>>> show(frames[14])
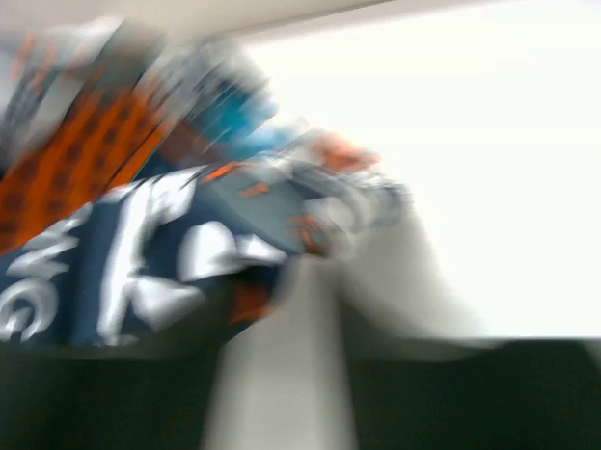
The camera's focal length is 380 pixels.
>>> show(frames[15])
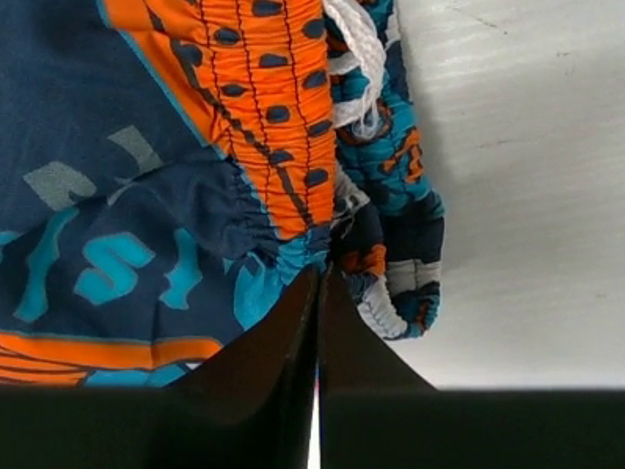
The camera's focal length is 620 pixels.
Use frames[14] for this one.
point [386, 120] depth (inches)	18.5
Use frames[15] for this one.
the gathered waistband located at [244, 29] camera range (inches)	5.4
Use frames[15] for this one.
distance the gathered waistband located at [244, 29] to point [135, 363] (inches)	4.3
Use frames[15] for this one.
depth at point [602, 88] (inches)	5.8
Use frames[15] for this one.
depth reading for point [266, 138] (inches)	5.8
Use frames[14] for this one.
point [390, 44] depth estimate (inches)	19.7
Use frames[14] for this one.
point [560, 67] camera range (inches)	16.3
